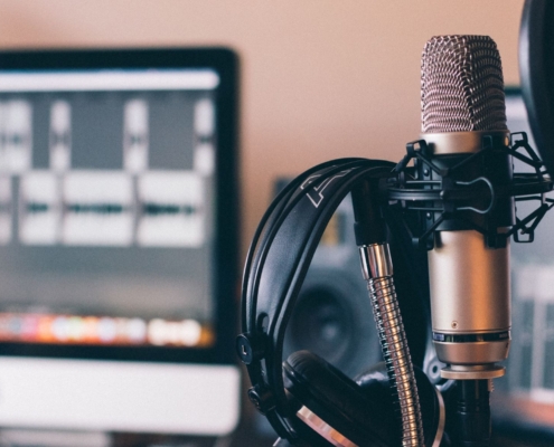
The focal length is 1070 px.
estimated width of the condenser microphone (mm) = 47
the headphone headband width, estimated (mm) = 33
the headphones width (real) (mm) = 149
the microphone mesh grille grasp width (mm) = 46
